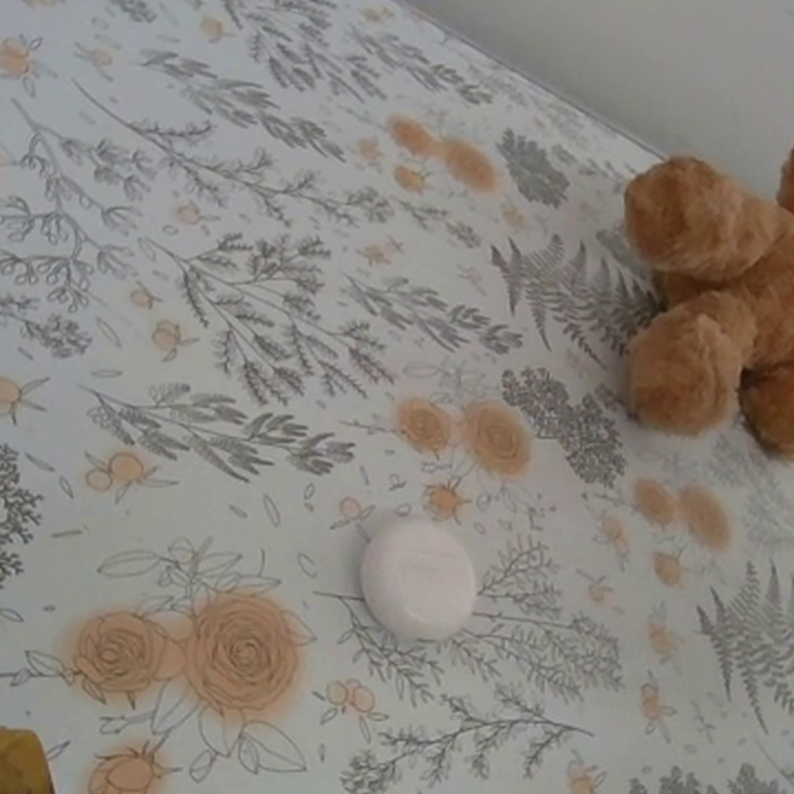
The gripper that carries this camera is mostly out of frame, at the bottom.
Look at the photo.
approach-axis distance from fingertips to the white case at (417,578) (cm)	21.1
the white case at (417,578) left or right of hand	left
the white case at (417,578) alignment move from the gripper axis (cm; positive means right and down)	(-1.9, 11.8)
